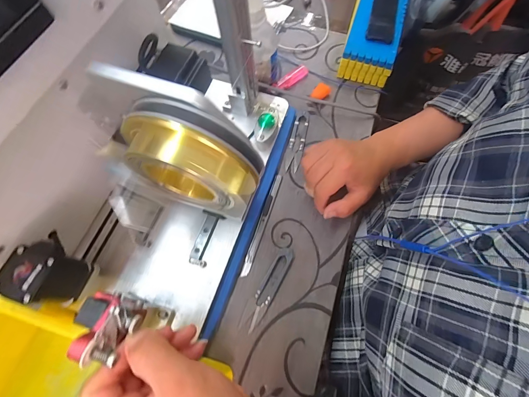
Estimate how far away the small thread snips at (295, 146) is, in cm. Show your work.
Edges: (301, 114), (286, 172)
Physical size ≈ 9.1 cm
Apparent size = √((301 - 286)² + (172 - 114)²) = 60 px
Focal length ≈ 290 px
Distance from the camera = focal length · physical size / apparent size = 290 · 9.1 / 60 = 44.0 cm
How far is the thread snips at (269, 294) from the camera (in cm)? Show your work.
Edges: (292, 249), (248, 332)
Physical size ≈ 11.4 cm
Apparent size = √((292 - 248)² + (332 - 249)²) = 94 px
Distance from the camera = focal length · physical size / apparent size = 290 · 11.4 / 94 = 35.2 cm
